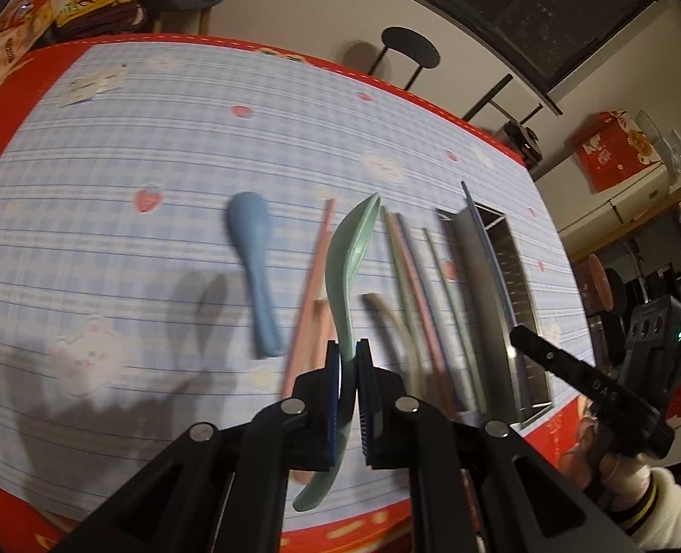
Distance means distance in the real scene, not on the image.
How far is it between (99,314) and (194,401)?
0.316ft

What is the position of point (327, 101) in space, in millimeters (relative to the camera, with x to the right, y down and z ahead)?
(-20, -254, 366)

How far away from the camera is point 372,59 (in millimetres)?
1014

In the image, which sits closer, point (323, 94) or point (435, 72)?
point (323, 94)

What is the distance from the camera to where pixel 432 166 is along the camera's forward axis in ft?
1.35

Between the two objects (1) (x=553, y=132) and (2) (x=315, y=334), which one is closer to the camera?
(2) (x=315, y=334)

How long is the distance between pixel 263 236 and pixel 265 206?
0.096 ft

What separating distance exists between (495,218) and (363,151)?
0.703 ft

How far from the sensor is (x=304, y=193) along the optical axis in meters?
0.28

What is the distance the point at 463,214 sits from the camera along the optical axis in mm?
344

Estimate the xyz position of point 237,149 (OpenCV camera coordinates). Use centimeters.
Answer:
(-10.6, -13.1, 26.6)

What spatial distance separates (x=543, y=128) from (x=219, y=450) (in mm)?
2125

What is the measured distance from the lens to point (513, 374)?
0.26 m

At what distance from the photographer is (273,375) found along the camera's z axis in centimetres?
20.1

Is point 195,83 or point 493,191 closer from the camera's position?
point 195,83

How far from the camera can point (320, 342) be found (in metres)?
0.22

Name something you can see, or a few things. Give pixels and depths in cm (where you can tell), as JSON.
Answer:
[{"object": "red box", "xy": [614, 150]}, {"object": "mint-green spoon", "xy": [352, 255], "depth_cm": 12.0}]

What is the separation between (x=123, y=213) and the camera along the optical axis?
19.0 cm
